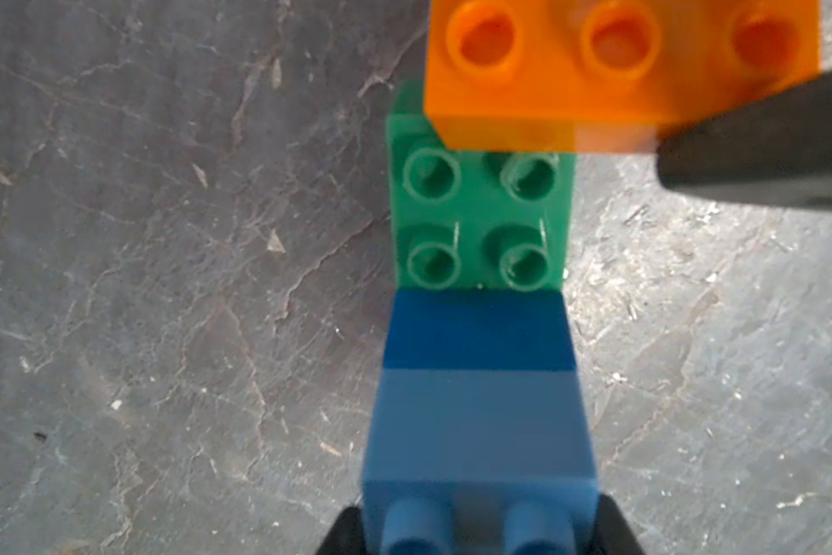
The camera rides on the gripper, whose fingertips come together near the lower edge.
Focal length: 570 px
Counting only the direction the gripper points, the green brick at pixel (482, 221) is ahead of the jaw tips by 0.026 metres.
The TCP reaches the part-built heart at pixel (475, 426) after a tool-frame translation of 0.001 metres right, 0.027 metres up and 0.002 metres back.
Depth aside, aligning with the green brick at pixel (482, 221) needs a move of 0.002 metres right and 0.043 metres up.
